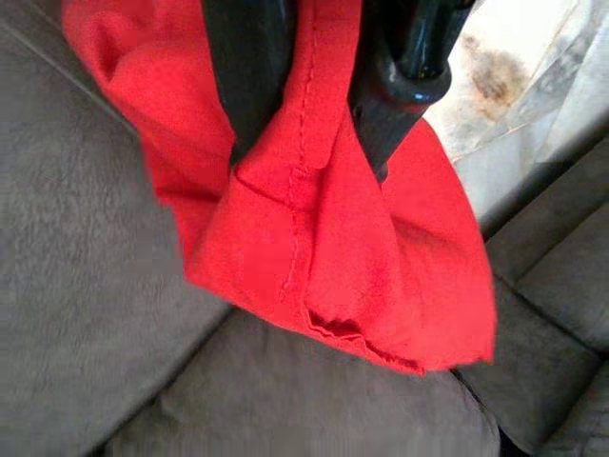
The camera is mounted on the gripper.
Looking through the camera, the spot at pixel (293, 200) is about 6 centimeters away.
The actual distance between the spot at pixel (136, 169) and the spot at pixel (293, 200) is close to 19 centimeters.
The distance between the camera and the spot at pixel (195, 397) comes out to 25 centimeters.
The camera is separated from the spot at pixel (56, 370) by 22 centimeters.
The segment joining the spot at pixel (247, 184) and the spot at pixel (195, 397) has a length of 24 centimeters.
